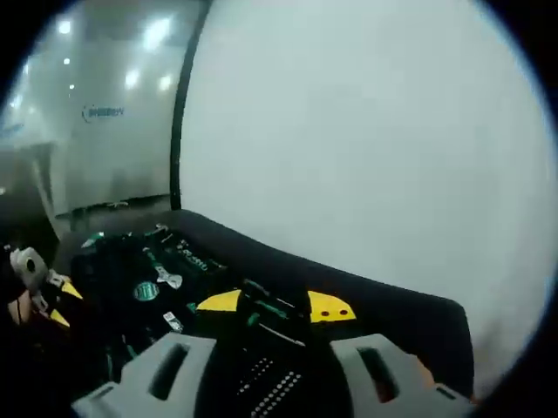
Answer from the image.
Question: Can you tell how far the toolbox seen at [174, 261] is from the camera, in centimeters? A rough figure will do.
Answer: about 35 centimeters

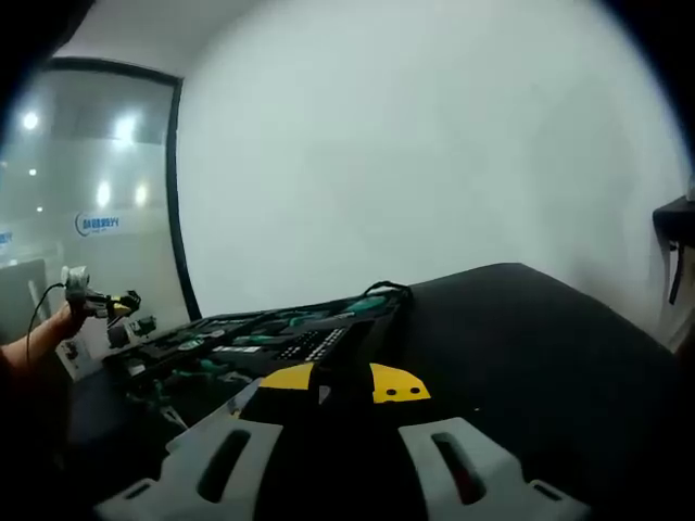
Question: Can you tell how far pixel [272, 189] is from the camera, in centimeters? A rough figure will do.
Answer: about 67 centimeters

